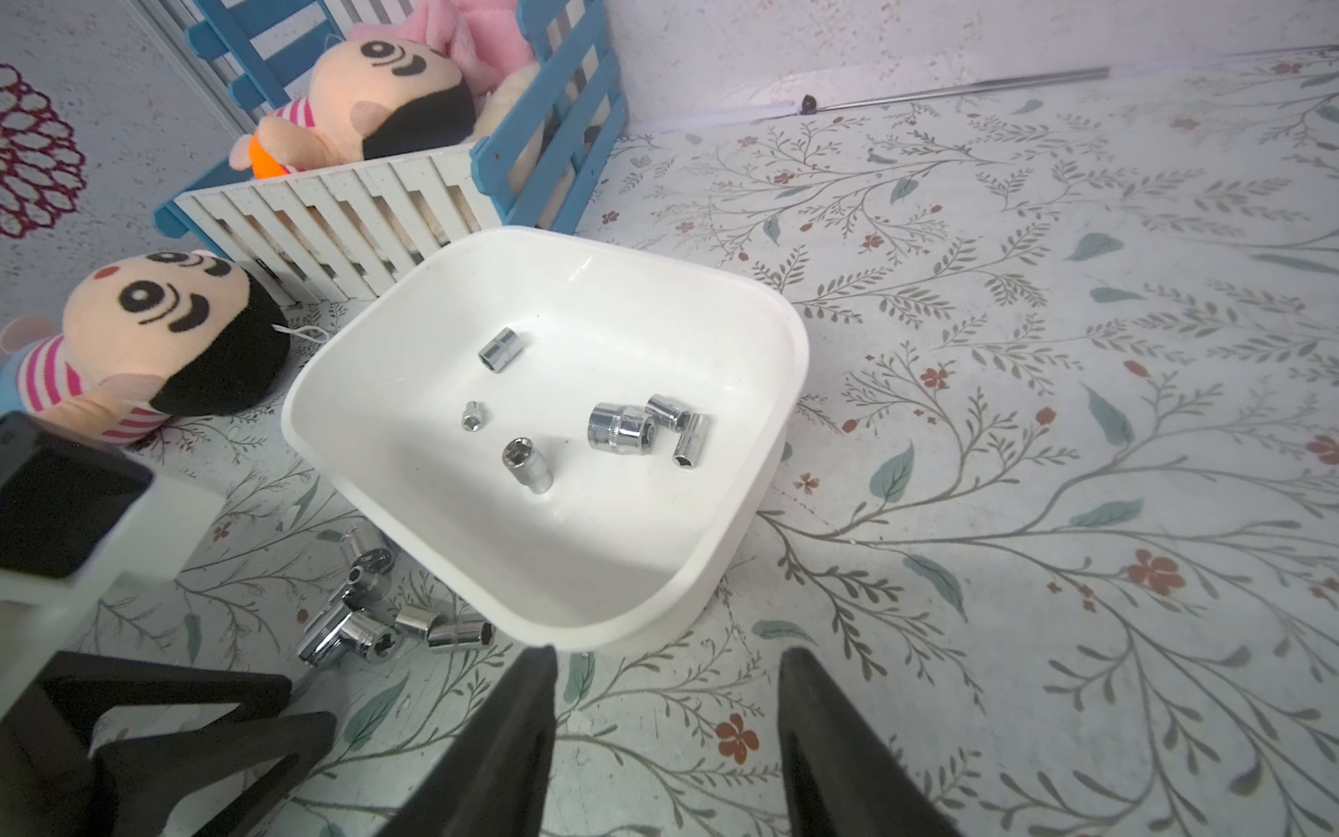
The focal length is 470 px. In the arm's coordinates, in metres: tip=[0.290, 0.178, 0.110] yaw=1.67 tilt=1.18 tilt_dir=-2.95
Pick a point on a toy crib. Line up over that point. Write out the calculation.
Toy crib: at (328, 234)
Spot straight below the gripper: (726, 749)
Error right in the image ≈ -0.281 m
Error up in the image ≈ 0.312 m
Image right, in the arm's axes = (cos(yaw), sin(yaw)) = (cos(1.67), sin(1.67)) = (-0.099, 0.995)
Image up, in the arm's axes = (-sin(yaw), cos(yaw)) = (-0.995, -0.099)
Move = error right · image right + error up · image up = -0.281 · (-0.099, 0.995) + 0.312 · (-0.995, -0.099) = (-0.283, -0.310) m
New position = tip + move = (0.290, 0.178) + (-0.283, -0.310) = (0.007, -0.132) m
Length of the move = √((-0.283)² + (-0.310)²) = 0.420 m
Lined up to begin with (within 0.02 m)? 0.420 ≥ 0.02, so no
